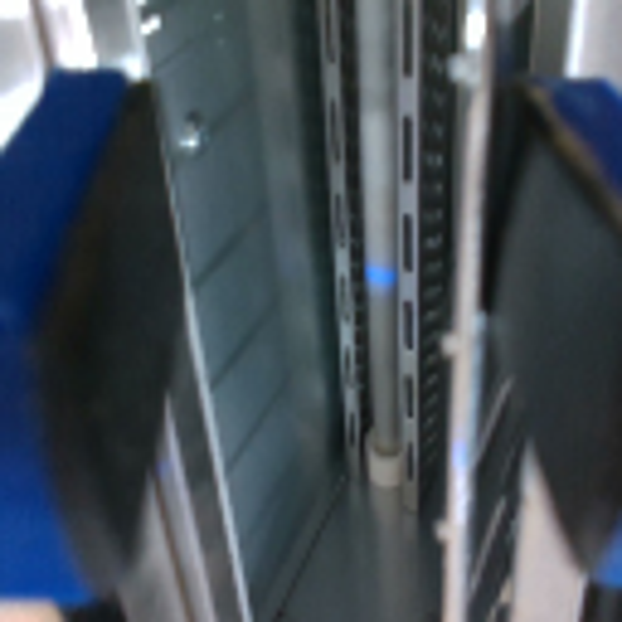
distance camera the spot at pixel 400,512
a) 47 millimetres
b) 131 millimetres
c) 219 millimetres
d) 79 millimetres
c) 219 millimetres
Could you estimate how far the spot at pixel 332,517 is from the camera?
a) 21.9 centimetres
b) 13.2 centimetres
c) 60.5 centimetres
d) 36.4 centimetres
a) 21.9 centimetres
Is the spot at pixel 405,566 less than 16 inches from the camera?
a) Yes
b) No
a) Yes
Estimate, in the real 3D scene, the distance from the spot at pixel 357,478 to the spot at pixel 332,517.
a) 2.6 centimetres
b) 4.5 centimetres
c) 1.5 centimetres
c) 1.5 centimetres
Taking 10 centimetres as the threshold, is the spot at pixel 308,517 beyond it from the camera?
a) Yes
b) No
a) Yes
